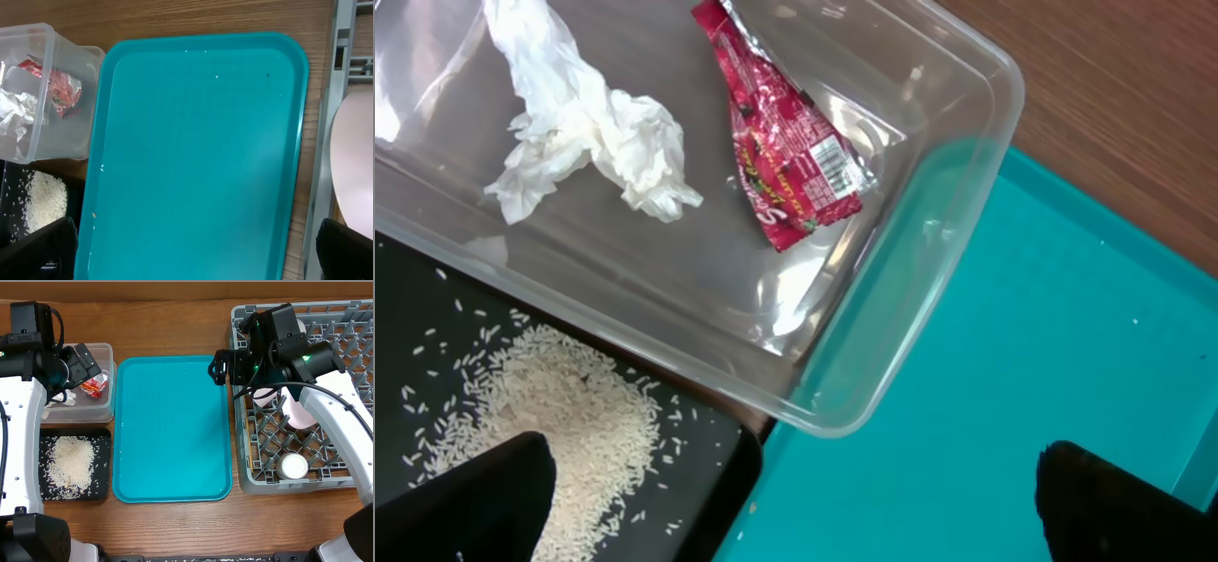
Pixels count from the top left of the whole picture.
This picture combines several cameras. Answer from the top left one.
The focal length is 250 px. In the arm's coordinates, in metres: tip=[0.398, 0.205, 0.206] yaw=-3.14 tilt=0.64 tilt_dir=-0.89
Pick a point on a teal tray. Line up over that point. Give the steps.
Teal tray: pixel (198, 147)
Spot straight below the gripper: (275, 179)
Gap right in the image: about -0.097 m
Gap up in the image: about 0.036 m
Image right, in the arm's axes = (cos(yaw), sin(yaw)) = (cos(-3.14), sin(-3.14)) = (-1.000, -0.002)
Image up, in the arm's axes = (-sin(yaw), cos(yaw)) = (0.002, -1.000)
Move = gap right * image right + gap up * image up = -0.097 * (-1.000, -0.002) + 0.036 * (0.002, -1.000) = (0.097, -0.036) m
New position = tip + move = (0.398, 0.205) + (0.097, -0.036) = (0.495, 0.169) m
Length of the move = sqrt(0.097^2 + (-0.036)^2) = 0.103 m
Lined up before moving (within 0.02 m)? 0.103 >= 0.02, so no
